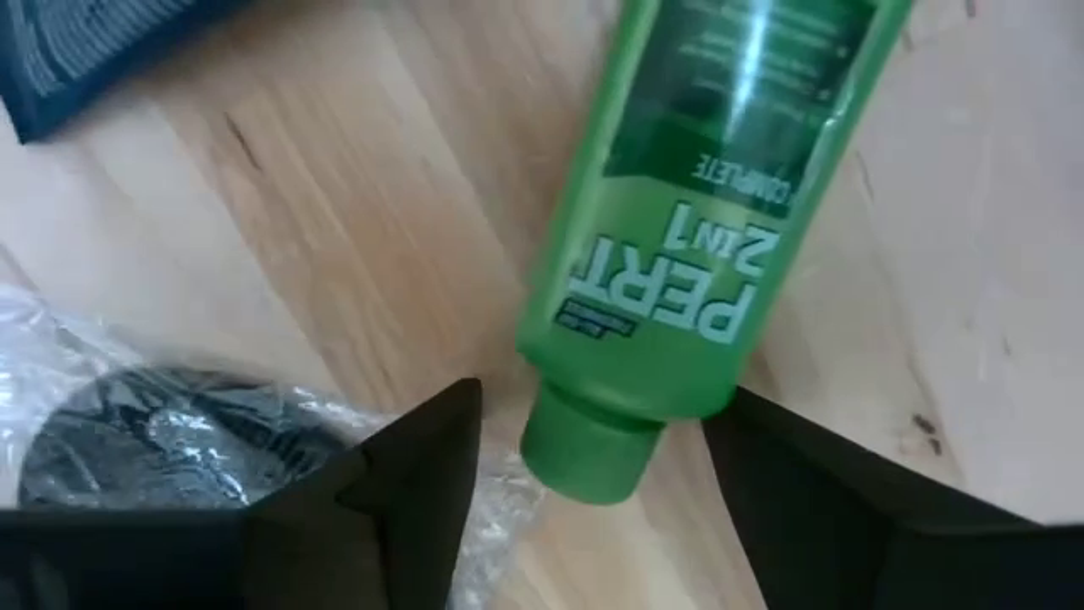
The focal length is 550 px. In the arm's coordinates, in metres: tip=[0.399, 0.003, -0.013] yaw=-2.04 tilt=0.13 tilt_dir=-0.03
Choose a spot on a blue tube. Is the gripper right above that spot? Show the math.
Blue tube: at (102, 49)
Going straight down, the gripper lands at: (596, 401)
Gap right in the image ≈ -0.084 m
Gap up in the image ≈ 0.064 m
Image right, in the arm's axes = (cos(yaw), sin(yaw)) = (cos(-2.04), sin(-2.04)) = (-0.452, -0.892)
Image up, in the arm's axes = (-sin(yaw), cos(yaw)) = (0.892, -0.452)
Move = gap right × image right + gap up × image up = -0.084 × (-0.452, -0.892) + 0.064 × (0.892, -0.452) = (0.095, 0.046) m
Goal = tip + move = (0.399, 0.003) + (0.095, 0.046) = (0.494, 0.049) m
Distance to move = √(0.095² + 0.046²) = 0.106 m
Lined up (within 0.02 m)? 0.106 ≥ 0.02, so no
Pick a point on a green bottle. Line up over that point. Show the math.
Green bottle: at (712, 221)
Going straight down, the gripper lands at: (596, 401)
Gap right in the image ≈ 0.013 m
Gap up in the image ≈ 0.038 m
Image right, in the arm's axes = (cos(yaw), sin(yaw)) = (cos(-2.04), sin(-2.04)) = (-0.452, -0.892)
Image up, in the arm's axes = (-sin(yaw), cos(yaw)) = (0.892, -0.452)
Move = gap right × image right + gap up × image up = 0.013 × (-0.452, -0.892) + 0.038 × (0.892, -0.452) = (0.028, -0.029) m
Goal = tip + move = (0.399, 0.003) + (0.028, -0.029) = (0.427, -0.026) m
Distance to move = √(0.028² + (-0.029)²) = 0.040 m
Already lined up (within 0.02 m)? 0.040 ≥ 0.02, so no
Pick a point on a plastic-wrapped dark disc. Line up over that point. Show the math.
Plastic-wrapped dark disc: at (153, 444)
Going straight down, the gripper lands at: (596, 401)
Gap right in the image ≈ -0.089 m
Gap up in the image ≈ -0.009 m
Image right, in the arm's axes = (cos(yaw), sin(yaw)) = (cos(-2.04), sin(-2.04)) = (-0.452, -0.892)
Image up, in the arm's axes = (-sin(yaw), cos(yaw)) = (0.892, -0.452)
Move = gap right × image right + gap up × image up = -0.089 × (-0.452, -0.892) + (-0.009) × (0.892, -0.452) = (0.032, 0.083) m
Goal = tip + move = (0.399, 0.003) + (0.032, 0.083) = (0.431, 0.086) m
Distance to move = √(0.032² + 0.083²) = 0.089 m
Already lined up (within 0.02 m)? 0.089 ≥ 0.02, so no
